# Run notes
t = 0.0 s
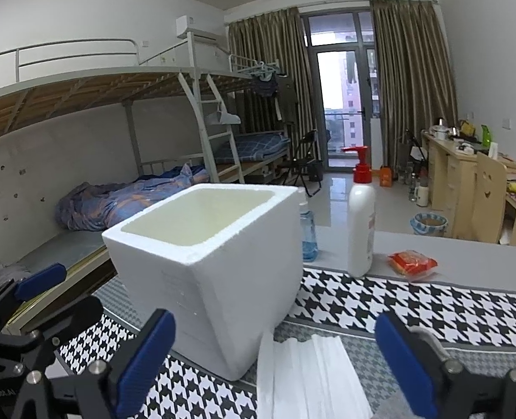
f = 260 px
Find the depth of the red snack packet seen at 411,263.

13 in.

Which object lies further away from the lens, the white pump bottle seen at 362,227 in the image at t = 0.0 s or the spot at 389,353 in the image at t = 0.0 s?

The white pump bottle seen at 362,227 in the image at t = 0.0 s.

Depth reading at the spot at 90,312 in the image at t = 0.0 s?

5 in.

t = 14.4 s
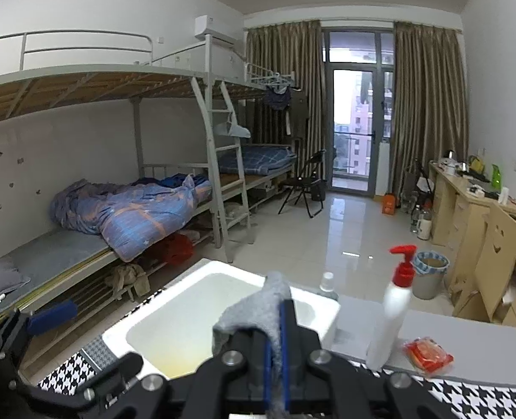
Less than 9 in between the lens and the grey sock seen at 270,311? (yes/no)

Yes.

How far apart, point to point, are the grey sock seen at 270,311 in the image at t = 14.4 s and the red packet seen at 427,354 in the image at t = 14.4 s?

14 in.

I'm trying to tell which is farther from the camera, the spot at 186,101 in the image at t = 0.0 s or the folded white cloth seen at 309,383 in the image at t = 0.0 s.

The spot at 186,101 in the image at t = 0.0 s.

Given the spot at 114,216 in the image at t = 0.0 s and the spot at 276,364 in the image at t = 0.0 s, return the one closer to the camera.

The spot at 276,364 in the image at t = 0.0 s.

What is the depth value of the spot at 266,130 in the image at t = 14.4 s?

152 in.

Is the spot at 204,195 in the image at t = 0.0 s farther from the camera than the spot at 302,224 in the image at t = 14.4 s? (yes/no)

No.

